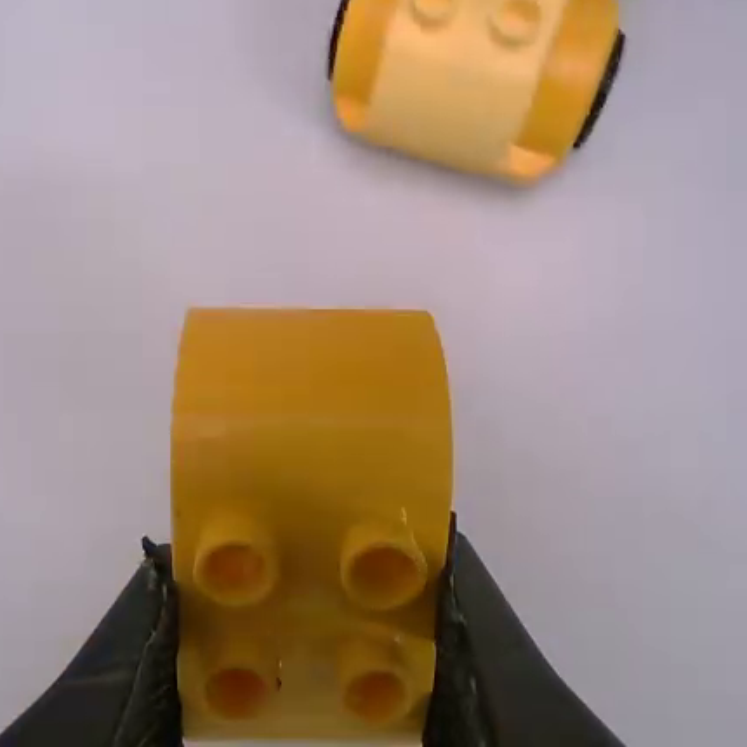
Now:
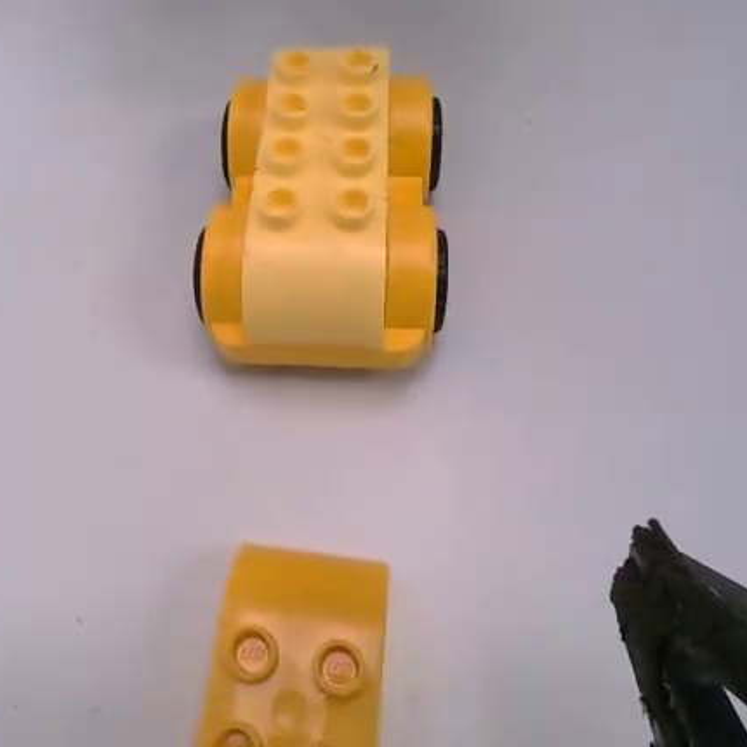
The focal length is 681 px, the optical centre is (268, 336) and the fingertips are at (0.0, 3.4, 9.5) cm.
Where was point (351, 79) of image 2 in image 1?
out of view
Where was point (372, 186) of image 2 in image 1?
out of view
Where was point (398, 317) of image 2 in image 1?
[533, 139]
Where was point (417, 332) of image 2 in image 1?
[548, 159]
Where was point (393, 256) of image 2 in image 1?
[547, 77]
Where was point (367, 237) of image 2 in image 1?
[522, 57]
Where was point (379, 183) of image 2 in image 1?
out of view
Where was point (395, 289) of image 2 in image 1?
[538, 112]
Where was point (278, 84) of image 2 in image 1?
out of view
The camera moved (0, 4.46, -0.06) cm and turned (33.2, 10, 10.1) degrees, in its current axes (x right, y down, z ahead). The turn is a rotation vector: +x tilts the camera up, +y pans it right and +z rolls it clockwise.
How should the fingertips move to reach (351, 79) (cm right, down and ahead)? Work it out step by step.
Match in image 1: out of view, so can't triangulate
Depth ≈ 17.3 cm
Right of the camera = (x - centre x) × depth / focal length = (351 - 268) × 17.3 / 681 = 2.1 cm
Down from the camera = (y - centre y) × depth / focal length = (79 - 336) × 17.3 / 681 = -6.5 cm
From the fingertips = (right, down, depth) - fingertips = (2.1, -6.5, 17.3) - (0.0, 3.4, 9.5) = (2.1, -9.9, 7.8) cm
Is that point where the fingertips would close? no
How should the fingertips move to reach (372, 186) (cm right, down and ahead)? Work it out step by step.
Match in image 1: out of view, so can't triangulate
Depth ≈ 15.6 cm
Right of the camera = (x - centre x) × depth / focal length = (372 - 268) × 15.6 / 681 = 2.4 cm
Down from the camera = (y - centre y) × depth / focal length = (186 - 336) × 15.6 / 681 = -3.4 cm
From the fingertips = (right, down, depth) - fingertips = (2.4, -3.4, 15.6) - (0.0, 3.4, 9.5) = (2.4, -6.8, 6.1) cm
Is that point where the fingertips would close? no
